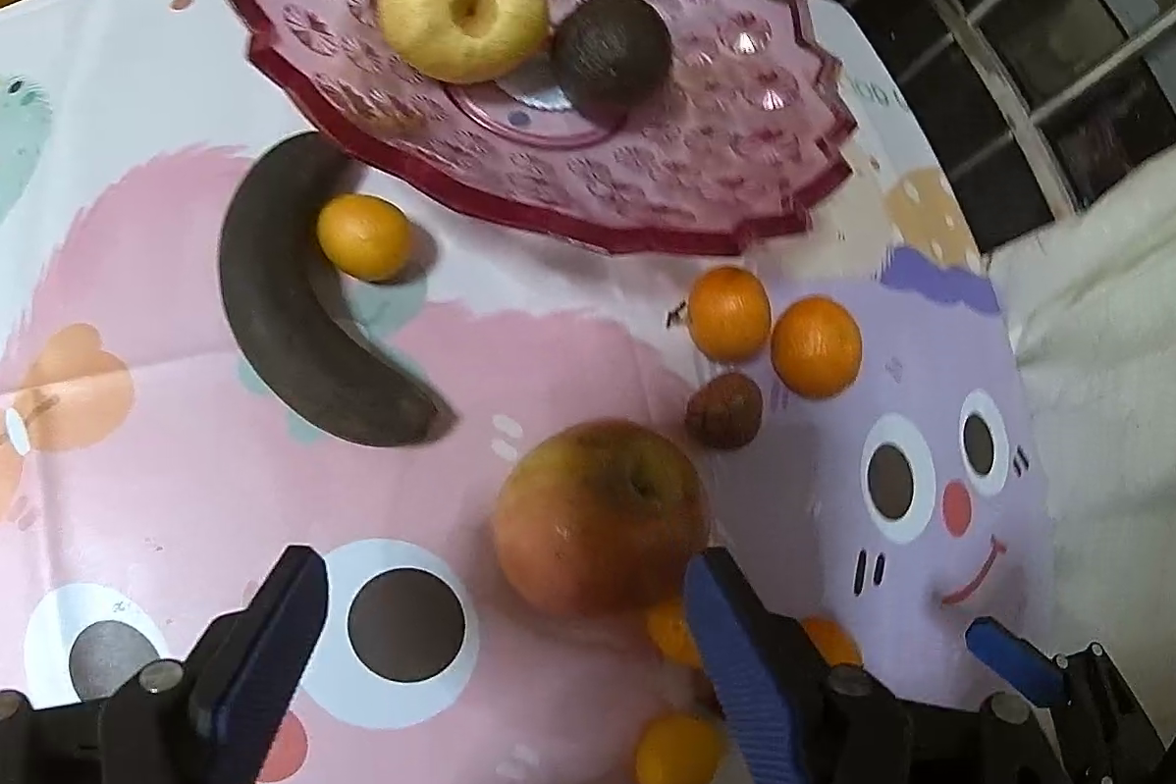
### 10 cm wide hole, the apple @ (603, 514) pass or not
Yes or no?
yes

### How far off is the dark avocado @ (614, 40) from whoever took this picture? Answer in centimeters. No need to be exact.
about 23 cm

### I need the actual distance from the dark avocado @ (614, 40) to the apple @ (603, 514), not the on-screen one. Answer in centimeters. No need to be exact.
about 20 cm

